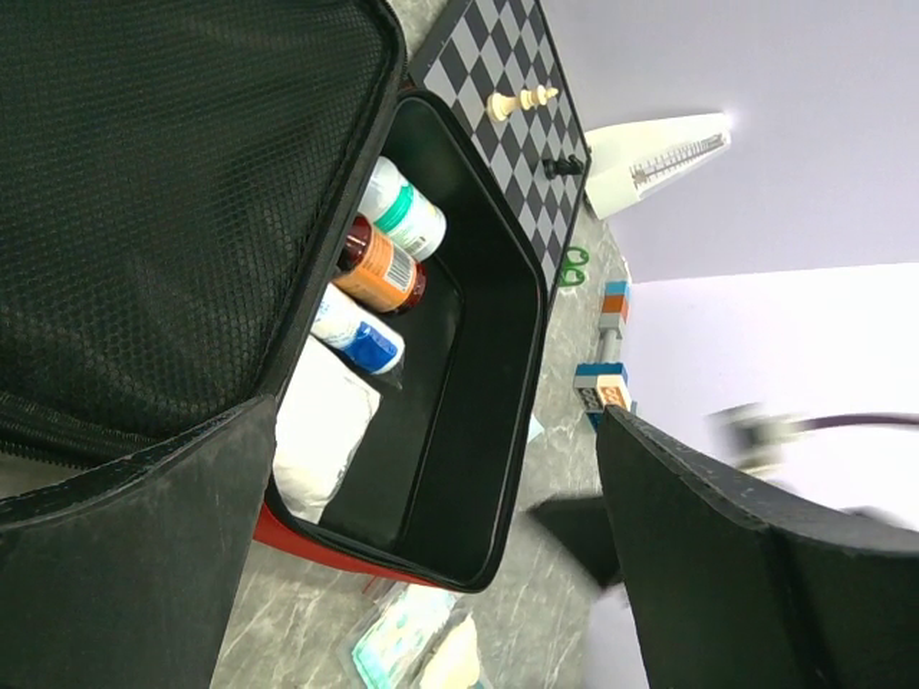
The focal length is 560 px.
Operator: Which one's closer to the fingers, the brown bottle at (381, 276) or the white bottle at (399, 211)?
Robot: The brown bottle.
